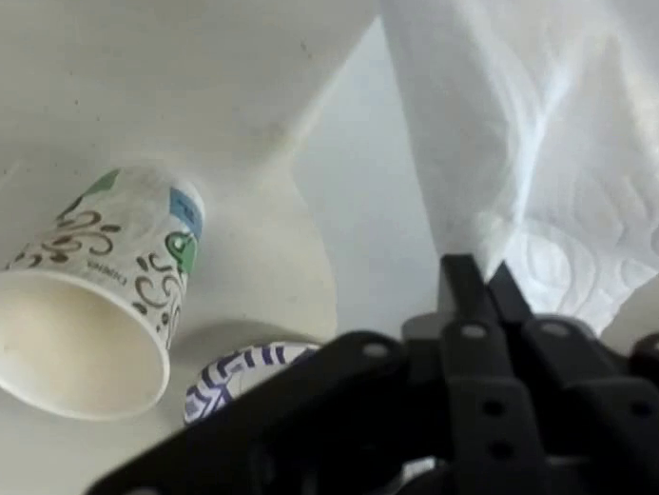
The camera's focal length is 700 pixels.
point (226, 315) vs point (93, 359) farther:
point (226, 315)
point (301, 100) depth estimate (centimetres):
33.7
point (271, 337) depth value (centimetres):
43.8
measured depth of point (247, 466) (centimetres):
9.4
